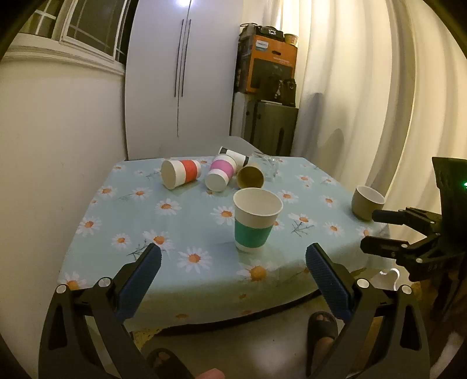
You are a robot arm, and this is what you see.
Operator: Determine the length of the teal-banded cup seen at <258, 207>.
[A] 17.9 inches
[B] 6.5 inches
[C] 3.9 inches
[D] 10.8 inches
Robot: C
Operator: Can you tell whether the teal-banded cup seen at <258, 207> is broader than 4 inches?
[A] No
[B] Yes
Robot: A
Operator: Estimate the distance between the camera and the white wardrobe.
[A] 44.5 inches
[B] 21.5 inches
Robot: A
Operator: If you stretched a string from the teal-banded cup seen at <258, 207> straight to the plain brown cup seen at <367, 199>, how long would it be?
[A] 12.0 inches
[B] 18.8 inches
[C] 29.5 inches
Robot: A
